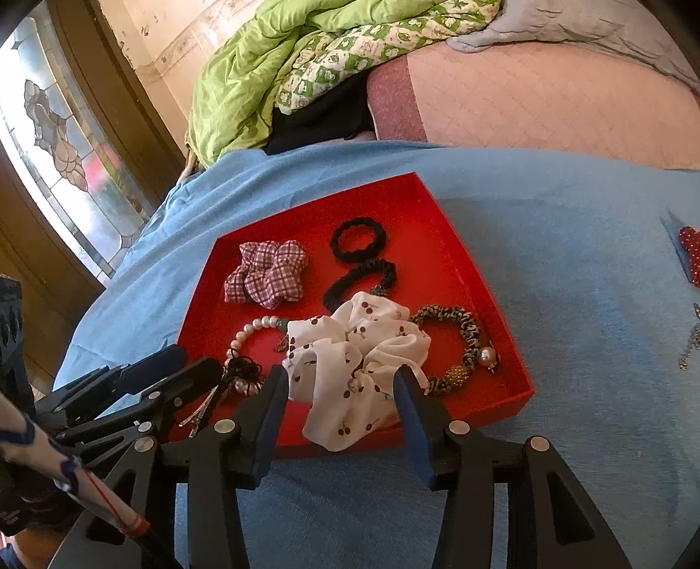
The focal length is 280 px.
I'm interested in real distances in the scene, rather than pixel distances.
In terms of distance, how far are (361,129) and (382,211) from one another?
12.84 inches

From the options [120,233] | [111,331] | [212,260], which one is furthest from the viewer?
[120,233]

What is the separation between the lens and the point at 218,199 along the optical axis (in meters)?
0.446

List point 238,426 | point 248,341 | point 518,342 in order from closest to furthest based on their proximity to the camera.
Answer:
point 238,426
point 518,342
point 248,341

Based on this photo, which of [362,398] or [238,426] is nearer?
[238,426]

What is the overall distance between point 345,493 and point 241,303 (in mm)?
196

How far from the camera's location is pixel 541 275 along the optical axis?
0.180 meters

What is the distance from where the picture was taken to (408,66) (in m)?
0.362

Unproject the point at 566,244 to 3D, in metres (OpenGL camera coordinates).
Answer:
(0.187, 0.037, -0.189)

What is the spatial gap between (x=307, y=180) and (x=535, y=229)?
333 mm

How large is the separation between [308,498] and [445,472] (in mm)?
111

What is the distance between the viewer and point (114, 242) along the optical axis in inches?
29.09

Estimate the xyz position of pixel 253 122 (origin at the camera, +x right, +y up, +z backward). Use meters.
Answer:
(-0.210, 0.365, -0.530)

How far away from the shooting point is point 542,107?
11.59 inches

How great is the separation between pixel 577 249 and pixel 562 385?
4.97 inches

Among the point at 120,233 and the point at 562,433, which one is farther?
the point at 120,233

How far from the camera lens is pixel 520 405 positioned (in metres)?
0.113

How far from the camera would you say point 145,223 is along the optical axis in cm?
84.4

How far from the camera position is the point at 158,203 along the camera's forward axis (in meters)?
0.884

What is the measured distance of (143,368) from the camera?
0.143 meters

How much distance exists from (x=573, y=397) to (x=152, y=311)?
0.441m

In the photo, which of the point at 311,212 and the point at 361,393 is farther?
the point at 311,212

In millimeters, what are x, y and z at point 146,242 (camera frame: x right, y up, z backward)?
(-430, 96, -481)
